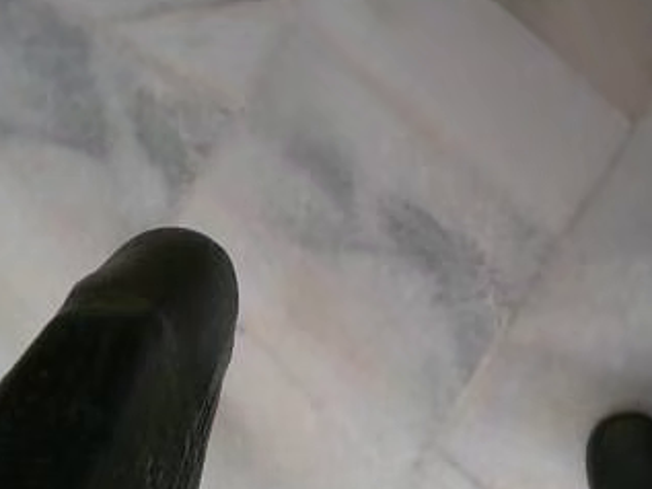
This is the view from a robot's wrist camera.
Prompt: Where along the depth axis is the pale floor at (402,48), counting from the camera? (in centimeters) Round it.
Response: About 64 centimeters.

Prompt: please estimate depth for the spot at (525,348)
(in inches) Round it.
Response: About 23 inches.

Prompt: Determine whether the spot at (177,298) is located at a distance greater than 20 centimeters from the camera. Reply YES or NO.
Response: NO.

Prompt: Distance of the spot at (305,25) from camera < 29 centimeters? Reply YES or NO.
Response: NO.

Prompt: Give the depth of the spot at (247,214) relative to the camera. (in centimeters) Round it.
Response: About 66 centimeters.

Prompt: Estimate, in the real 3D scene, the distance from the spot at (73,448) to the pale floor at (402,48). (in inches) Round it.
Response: About 24 inches.

